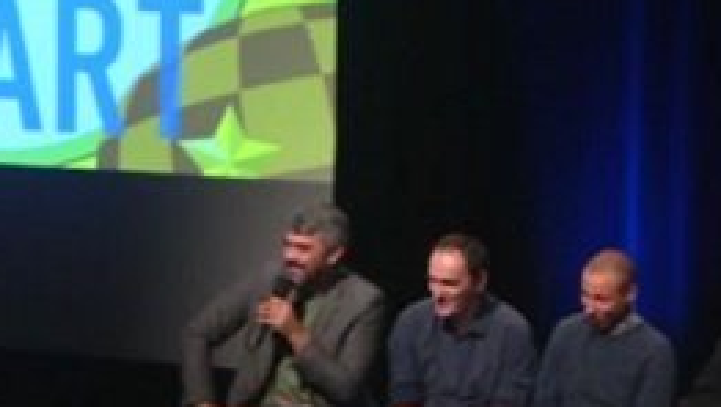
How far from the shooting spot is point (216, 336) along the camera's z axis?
6.87 m

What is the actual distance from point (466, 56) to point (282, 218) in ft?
2.62

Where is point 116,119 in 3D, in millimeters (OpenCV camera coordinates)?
(-762, -263, 8114)

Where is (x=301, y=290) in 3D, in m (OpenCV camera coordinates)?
(-0.15, 0.22, 6.73)

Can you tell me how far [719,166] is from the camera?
7.42 meters

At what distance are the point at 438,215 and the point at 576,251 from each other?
42 cm

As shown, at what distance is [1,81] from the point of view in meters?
8.21

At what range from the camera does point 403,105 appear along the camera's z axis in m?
7.73

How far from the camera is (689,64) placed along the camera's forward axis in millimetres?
7411

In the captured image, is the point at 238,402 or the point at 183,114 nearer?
the point at 238,402

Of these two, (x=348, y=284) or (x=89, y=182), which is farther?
(x=89, y=182)

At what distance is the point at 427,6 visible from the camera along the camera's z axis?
769cm

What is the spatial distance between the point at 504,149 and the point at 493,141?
0.13 ft

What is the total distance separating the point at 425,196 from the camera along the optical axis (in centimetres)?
772

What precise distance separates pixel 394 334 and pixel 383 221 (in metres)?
1.17

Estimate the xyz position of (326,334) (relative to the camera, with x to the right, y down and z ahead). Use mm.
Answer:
(-88, 335, 6655)

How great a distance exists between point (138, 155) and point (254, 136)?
410 mm

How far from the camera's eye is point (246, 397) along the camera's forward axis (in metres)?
6.77

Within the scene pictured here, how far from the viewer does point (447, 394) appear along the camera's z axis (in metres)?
6.51

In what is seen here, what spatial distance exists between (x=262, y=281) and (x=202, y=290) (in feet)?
4.23
